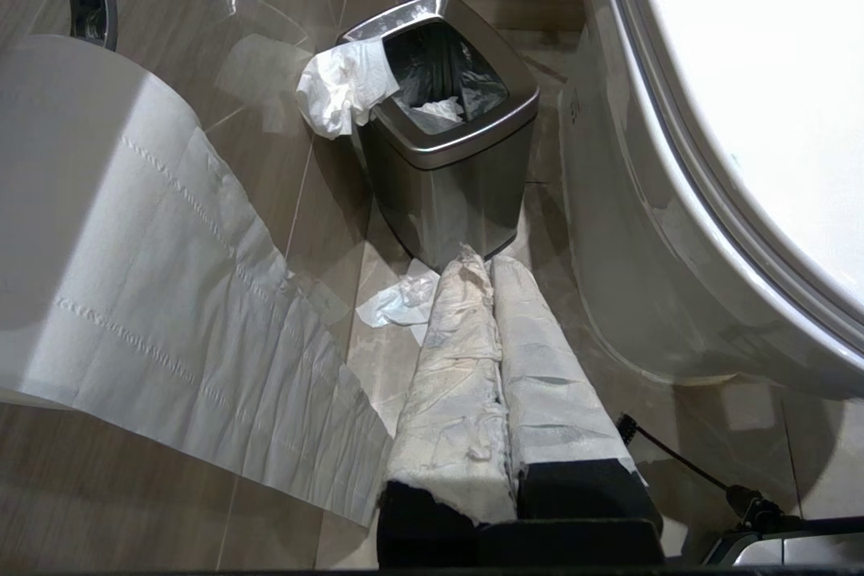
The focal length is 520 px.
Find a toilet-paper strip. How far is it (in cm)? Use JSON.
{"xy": [114, 305], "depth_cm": 14.6}
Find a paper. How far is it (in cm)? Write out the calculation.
Pixel: (346, 85)
Edges: (332, 49), (358, 124)
Span in the image = sqrt((358 - 332)^2 + (124 - 49)^2) = 79 px
True span: about 8.2 cm
Depth = focal length * true span / span in the image = 520 * 8.2 / 79 = 54.0 cm
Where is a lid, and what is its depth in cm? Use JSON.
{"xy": [808, 81], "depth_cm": 34.4}
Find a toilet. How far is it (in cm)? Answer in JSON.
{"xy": [754, 110], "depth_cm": 33.7}
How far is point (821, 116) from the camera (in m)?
0.332
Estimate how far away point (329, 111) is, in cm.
55.6
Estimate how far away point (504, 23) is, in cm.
103.0
